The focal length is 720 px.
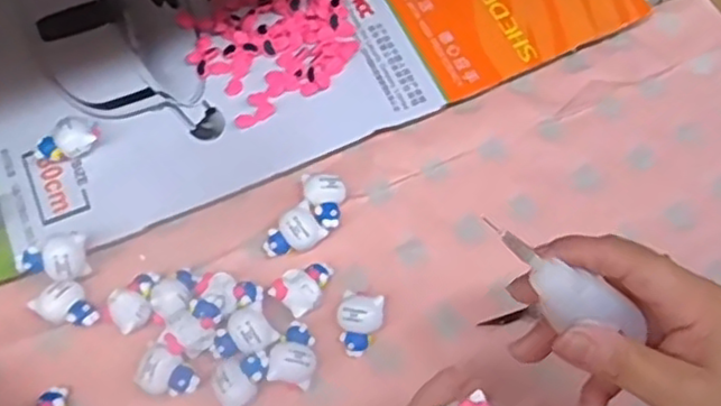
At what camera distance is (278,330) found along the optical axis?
0.402m

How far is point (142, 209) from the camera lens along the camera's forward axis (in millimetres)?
424

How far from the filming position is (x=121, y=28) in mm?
481

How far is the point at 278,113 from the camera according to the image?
1.467 feet

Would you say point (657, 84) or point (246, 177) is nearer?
point (246, 177)

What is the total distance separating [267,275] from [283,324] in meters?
0.030

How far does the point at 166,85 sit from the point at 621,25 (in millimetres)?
300

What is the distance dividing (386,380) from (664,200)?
20.0cm

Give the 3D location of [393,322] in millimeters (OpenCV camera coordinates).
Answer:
(19, 68, 406)

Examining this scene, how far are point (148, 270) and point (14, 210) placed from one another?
83 millimetres

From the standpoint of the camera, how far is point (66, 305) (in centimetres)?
39.5

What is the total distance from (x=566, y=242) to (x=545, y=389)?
12.6cm

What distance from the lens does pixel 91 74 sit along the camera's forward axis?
465mm

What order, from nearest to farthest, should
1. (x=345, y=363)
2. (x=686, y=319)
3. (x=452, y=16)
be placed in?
(x=686, y=319) → (x=345, y=363) → (x=452, y=16)

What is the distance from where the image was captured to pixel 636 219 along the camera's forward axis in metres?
0.420

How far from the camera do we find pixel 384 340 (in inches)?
15.81

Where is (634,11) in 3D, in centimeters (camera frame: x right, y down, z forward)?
(18.3, -12.8, 47.7)

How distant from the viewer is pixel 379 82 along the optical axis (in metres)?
0.460

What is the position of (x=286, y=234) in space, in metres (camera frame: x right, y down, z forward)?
(-0.042, 0.018, 0.413)

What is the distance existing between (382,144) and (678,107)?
0.647 ft

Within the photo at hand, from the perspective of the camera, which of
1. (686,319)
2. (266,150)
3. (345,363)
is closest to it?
(686,319)

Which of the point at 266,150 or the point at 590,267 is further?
the point at 266,150
